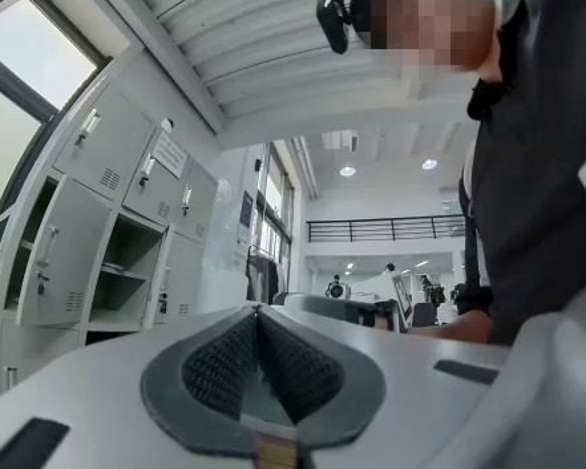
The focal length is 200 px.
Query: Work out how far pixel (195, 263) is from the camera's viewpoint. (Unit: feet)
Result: It's 3.5 ft away.
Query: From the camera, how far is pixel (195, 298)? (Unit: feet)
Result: 3.5 ft or so.
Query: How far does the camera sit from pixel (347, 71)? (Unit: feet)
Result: Looks like 4.8 ft.
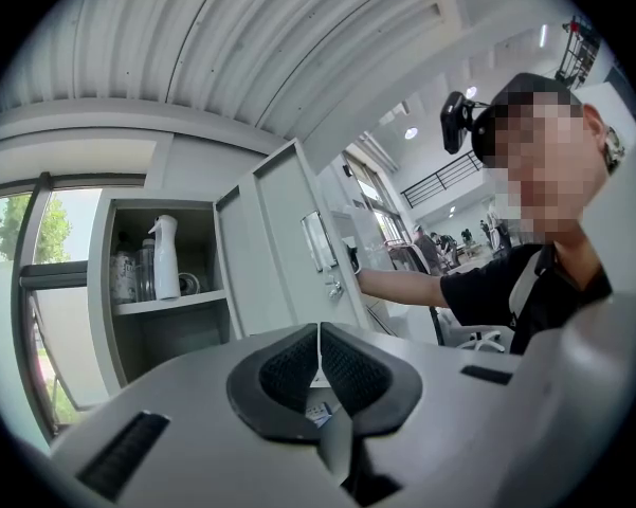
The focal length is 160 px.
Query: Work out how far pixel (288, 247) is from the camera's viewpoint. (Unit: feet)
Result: It's 0.8 ft away.
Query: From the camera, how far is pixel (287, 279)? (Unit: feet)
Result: 0.8 ft or so.
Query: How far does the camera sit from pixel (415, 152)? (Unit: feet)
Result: Looks like 16.0 ft.
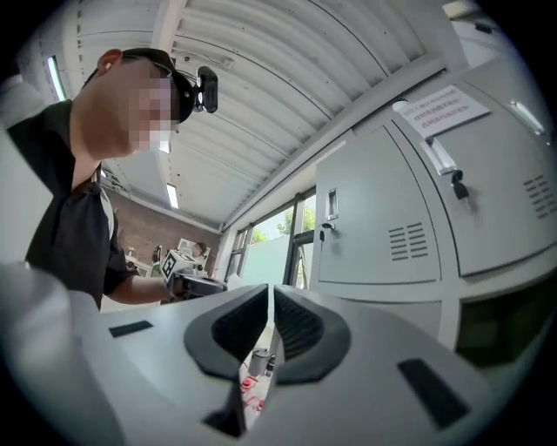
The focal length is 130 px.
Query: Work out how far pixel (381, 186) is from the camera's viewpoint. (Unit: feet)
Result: It's 0.8 ft away.
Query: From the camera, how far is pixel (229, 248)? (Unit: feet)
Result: 12.4 ft or so.
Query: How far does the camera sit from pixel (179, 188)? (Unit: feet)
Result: Looks like 9.2 ft.
